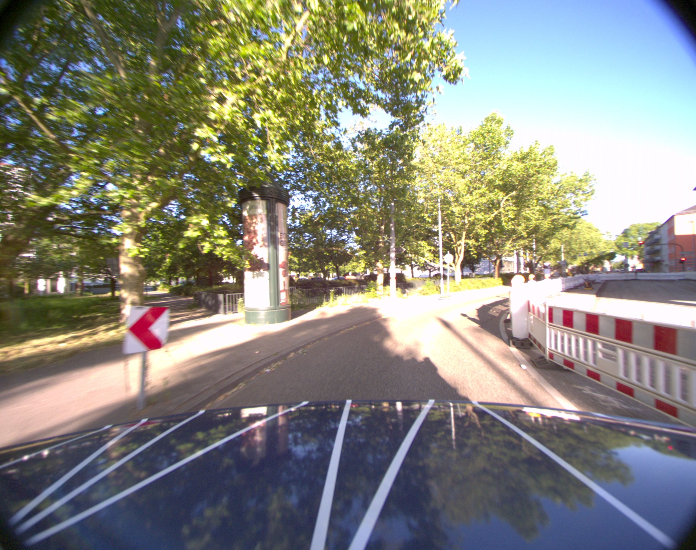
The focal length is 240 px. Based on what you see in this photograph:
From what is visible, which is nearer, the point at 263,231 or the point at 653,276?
the point at 263,231

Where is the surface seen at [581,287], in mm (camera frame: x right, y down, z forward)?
(23563, 979, 24807)

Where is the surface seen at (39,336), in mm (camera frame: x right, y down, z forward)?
(-9766, 1852, 7699)

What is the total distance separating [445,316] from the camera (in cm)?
1021

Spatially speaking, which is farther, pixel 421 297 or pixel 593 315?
pixel 421 297

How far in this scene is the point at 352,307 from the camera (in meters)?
12.6

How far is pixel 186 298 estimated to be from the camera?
2367cm

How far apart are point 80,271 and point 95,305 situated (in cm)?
984

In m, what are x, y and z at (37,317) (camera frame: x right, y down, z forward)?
(-14.17, 1.79, 11.10)

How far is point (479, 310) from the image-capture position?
468 inches

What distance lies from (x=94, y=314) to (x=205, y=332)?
409 inches

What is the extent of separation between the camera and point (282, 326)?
25.9 ft

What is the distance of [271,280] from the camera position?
7773mm

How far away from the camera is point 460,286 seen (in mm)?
22509

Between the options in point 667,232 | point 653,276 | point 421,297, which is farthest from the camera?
point 667,232

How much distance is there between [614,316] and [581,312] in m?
1.12

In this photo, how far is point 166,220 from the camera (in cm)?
517

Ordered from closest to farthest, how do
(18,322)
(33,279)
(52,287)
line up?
1. (18,322)
2. (33,279)
3. (52,287)

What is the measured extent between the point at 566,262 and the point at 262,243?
9625 cm

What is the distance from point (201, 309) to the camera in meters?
12.9

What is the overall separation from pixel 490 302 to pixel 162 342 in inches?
624

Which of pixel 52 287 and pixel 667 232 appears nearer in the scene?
pixel 52 287

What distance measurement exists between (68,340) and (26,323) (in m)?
4.23
